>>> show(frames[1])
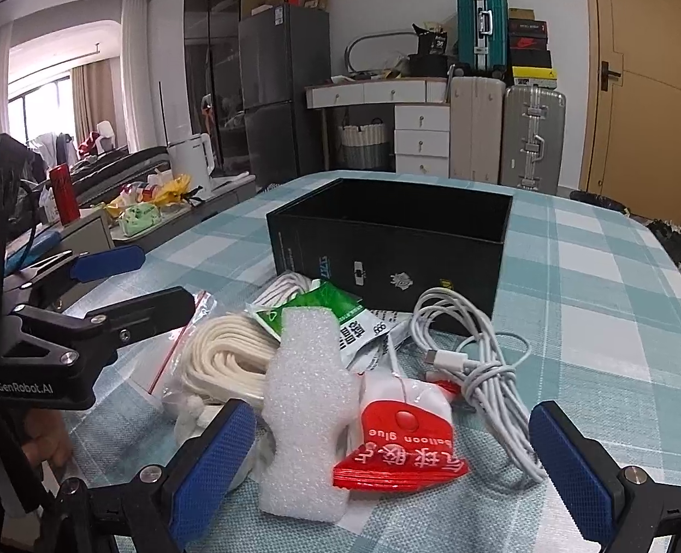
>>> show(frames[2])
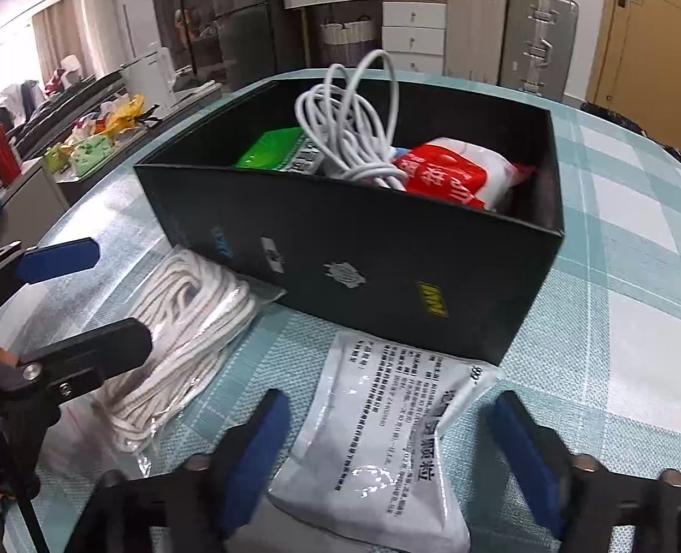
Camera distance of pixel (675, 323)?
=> 0.120 m
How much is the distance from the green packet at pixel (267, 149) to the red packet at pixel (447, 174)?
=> 0.101 m
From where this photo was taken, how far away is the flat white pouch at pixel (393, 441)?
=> 0.111 m
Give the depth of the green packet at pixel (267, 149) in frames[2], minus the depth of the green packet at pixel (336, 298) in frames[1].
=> -0.040 m
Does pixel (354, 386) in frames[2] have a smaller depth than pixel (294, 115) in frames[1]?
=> yep
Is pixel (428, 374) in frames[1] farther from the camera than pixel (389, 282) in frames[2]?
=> yep
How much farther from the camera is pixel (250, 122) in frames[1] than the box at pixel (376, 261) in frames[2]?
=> 2.318 m
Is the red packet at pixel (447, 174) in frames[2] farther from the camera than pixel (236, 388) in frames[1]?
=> nope
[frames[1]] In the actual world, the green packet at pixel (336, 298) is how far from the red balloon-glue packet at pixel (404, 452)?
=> 0.117 m
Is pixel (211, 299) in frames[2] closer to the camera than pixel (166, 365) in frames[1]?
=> yep
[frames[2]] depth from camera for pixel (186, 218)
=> 0.143 m
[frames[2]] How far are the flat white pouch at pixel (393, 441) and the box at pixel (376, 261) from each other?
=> 0.065 m
